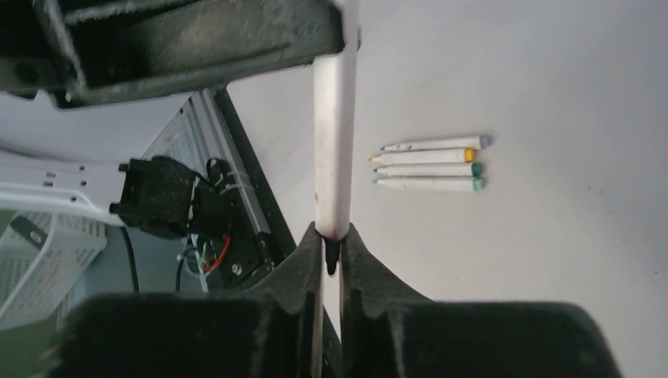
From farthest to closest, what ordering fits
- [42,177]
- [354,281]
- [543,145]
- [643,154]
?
[42,177], [543,145], [643,154], [354,281]

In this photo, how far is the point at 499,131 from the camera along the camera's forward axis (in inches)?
12.14

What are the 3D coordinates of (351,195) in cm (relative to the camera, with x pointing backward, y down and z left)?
(-38.3, 0.7, -1.7)

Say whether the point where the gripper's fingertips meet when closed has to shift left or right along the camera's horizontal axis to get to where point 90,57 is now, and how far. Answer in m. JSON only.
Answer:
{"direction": "left", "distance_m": 0.073}

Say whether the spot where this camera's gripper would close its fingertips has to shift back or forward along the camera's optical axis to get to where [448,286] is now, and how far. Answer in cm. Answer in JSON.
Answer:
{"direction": "forward", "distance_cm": 14.8}

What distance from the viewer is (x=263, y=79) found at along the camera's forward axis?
54.1 cm

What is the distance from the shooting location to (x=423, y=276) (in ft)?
1.024

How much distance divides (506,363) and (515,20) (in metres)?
0.382

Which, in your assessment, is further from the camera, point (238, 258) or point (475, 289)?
point (238, 258)

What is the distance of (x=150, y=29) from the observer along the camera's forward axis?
10.5 centimetres

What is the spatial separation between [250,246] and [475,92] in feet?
1.031

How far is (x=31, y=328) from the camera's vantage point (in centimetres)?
73.4

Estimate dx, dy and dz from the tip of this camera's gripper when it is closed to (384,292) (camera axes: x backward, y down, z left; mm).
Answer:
(73, 6, -12)

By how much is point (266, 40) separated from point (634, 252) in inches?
10.94

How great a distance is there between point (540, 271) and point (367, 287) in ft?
0.784

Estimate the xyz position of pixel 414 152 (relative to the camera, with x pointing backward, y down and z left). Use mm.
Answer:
(-345, -37, -79)

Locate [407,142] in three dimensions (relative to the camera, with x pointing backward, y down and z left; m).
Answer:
(-0.360, -0.050, -0.075)

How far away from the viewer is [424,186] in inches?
13.13

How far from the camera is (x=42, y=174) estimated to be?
34.7cm

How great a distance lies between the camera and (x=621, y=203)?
24.4 cm

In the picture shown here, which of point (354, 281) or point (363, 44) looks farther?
point (363, 44)

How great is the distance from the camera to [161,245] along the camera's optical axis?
22.78 inches

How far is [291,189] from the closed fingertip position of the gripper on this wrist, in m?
0.295

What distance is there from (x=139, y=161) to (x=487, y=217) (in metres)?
0.368

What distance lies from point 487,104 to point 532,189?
9.3 centimetres

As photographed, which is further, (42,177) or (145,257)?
(145,257)

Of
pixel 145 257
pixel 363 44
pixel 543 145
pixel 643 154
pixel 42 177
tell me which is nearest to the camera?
pixel 643 154
